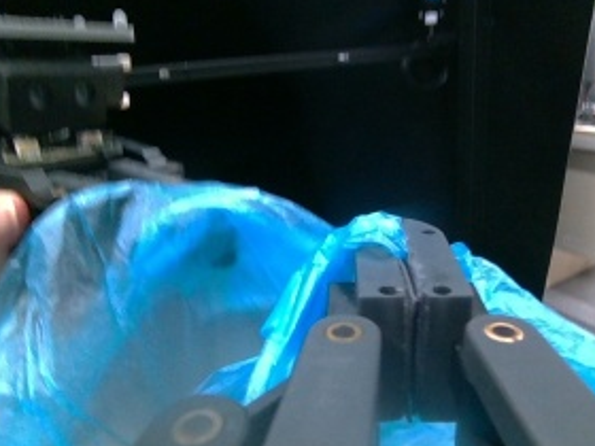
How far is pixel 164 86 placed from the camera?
4.052 feet

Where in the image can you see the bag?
[149,294]

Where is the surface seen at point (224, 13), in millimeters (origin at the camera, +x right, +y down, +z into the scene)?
(-189, -552, 1254)

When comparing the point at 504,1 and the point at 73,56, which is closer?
the point at 73,56

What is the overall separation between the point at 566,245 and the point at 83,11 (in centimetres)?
176.8

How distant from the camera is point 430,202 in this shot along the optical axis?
175.7 cm

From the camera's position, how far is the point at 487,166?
5.026ft

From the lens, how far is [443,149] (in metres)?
1.714

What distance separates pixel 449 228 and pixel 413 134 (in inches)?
17.03

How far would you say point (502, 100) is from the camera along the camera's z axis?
1.426 m

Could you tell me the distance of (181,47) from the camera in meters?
1.230

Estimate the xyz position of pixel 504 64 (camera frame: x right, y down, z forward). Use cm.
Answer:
(65.2, -50.0, 139.0)

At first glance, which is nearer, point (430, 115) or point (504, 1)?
point (504, 1)

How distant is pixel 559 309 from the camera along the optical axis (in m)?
1.763

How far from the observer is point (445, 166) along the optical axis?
174.1cm

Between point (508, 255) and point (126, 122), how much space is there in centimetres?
127.6

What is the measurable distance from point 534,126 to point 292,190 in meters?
0.789

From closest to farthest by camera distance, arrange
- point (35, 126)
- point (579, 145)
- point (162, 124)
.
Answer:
point (35, 126)
point (162, 124)
point (579, 145)
